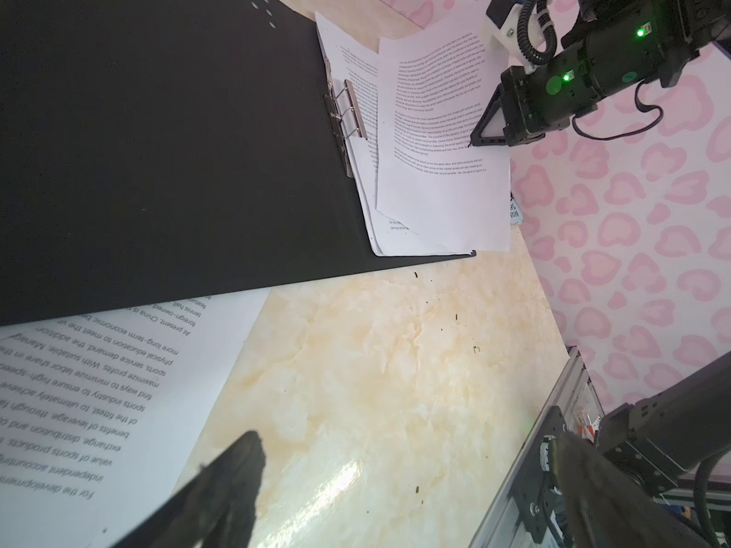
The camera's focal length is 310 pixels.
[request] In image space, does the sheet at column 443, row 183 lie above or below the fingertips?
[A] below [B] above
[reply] B
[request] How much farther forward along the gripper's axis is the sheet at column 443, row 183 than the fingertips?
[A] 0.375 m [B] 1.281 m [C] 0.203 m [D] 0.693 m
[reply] A
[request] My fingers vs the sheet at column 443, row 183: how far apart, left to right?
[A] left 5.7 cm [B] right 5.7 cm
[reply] B
